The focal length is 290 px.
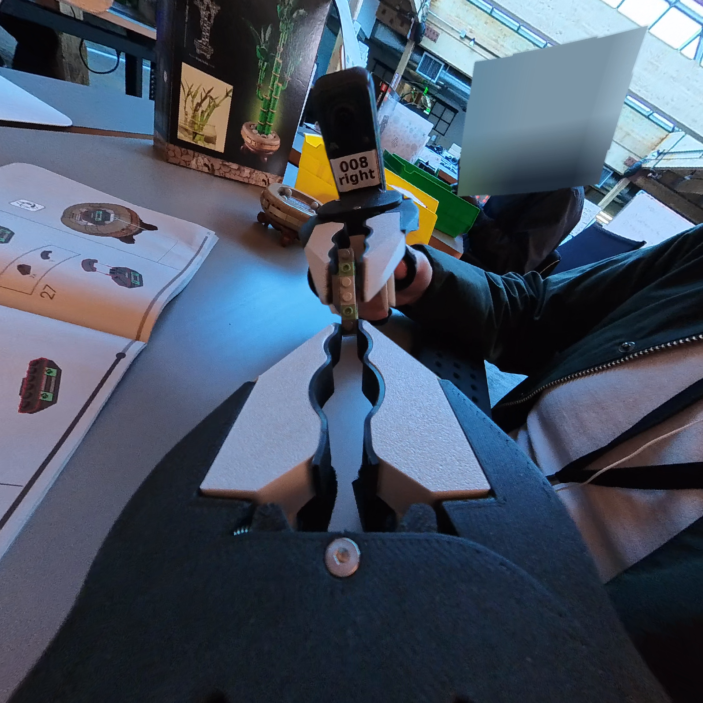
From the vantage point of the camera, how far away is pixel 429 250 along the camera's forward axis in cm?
35.5

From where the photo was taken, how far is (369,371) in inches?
4.03

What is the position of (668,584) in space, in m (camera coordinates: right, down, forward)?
(0.173, 0.127, 0.161)

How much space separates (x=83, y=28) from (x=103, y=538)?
2152 mm

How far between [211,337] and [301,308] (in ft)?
0.35

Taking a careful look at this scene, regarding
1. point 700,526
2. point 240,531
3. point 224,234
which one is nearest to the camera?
point 240,531

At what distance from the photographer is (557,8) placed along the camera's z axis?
4.07m

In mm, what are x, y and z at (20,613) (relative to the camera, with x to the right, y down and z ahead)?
(-118, 94, 106)

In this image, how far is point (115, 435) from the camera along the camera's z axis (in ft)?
0.52

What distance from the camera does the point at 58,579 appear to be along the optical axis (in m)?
0.12

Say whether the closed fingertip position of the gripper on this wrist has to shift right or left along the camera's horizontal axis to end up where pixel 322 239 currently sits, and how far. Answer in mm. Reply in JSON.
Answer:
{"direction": "left", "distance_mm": 20}

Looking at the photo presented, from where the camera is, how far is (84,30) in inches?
50.70

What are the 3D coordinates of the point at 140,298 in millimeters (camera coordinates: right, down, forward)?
(-150, -37, 209)

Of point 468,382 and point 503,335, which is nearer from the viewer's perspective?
point 468,382

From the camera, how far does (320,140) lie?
23.31 inches

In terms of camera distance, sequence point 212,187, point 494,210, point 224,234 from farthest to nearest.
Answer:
point 494,210, point 212,187, point 224,234

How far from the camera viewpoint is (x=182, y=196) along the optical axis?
14.87 inches

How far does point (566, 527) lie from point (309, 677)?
0.05 m

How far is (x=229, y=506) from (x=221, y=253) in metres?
0.32

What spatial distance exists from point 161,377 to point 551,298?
0.42m

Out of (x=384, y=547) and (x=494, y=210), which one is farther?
(x=494, y=210)

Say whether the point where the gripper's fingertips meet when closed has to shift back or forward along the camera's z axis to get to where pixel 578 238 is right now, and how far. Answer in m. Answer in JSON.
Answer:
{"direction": "forward", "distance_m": 1.137}

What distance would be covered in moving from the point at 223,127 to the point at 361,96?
33.5 cm

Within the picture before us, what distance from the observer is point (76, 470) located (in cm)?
14.0

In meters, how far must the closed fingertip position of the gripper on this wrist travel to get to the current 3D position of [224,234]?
0.29

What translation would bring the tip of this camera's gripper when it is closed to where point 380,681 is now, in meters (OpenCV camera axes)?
(0.004, 0.057, -0.115)

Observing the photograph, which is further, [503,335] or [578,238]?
[578,238]
